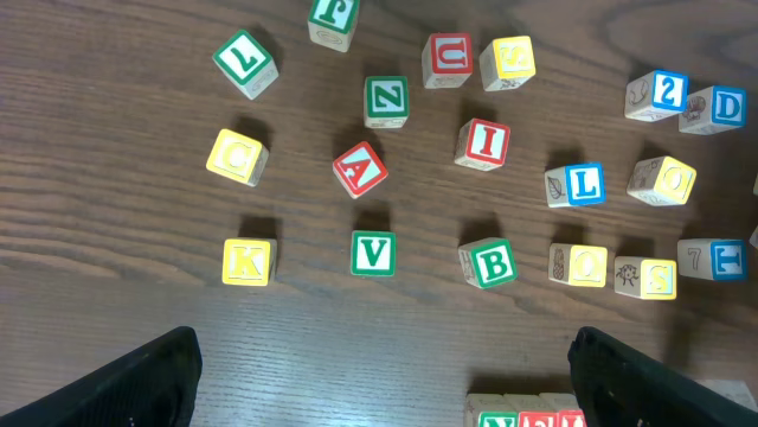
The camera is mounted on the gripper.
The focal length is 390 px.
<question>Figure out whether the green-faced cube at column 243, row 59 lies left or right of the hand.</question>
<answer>left</answer>
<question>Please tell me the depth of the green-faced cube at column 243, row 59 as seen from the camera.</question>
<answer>around 10.3 inches</answer>
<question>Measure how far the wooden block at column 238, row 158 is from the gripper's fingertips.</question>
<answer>around 8.0 inches</answer>
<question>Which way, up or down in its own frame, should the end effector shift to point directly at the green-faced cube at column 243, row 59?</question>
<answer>up</answer>
